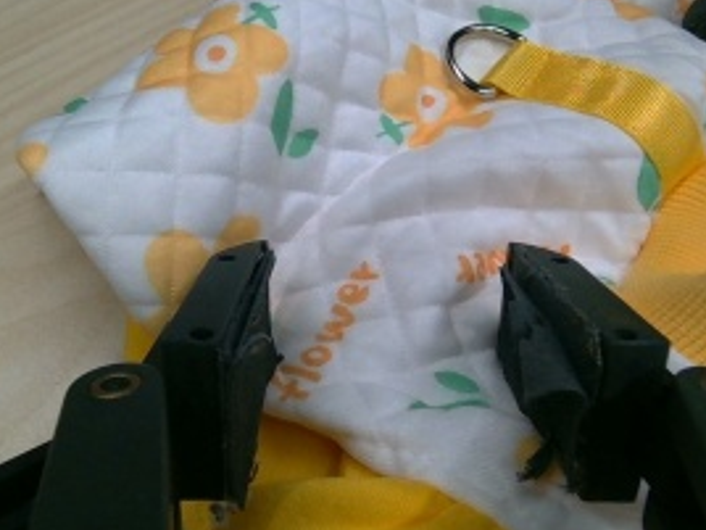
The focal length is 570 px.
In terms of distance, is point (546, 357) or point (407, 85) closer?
point (546, 357)

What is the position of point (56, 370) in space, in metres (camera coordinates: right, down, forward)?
(-0.060, 0.021, 0.113)

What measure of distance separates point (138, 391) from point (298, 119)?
0.058 meters

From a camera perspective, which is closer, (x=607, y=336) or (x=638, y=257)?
(x=607, y=336)

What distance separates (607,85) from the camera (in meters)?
0.115

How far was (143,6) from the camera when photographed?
17.8 cm

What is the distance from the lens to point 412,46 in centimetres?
12.5

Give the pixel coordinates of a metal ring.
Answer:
(486, 54)

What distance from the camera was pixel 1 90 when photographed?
15.1cm

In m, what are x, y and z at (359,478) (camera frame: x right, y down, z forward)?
(0.001, 0.030, 0.079)

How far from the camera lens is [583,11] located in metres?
0.148

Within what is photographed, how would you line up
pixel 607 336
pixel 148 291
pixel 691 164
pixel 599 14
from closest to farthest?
pixel 607 336 < pixel 148 291 < pixel 691 164 < pixel 599 14

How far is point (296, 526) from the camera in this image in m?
0.076

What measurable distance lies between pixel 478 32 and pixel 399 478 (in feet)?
0.329

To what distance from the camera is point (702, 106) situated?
116mm

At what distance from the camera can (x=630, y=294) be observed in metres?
0.101

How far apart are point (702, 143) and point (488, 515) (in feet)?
0.280

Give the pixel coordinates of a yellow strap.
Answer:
(594, 85)
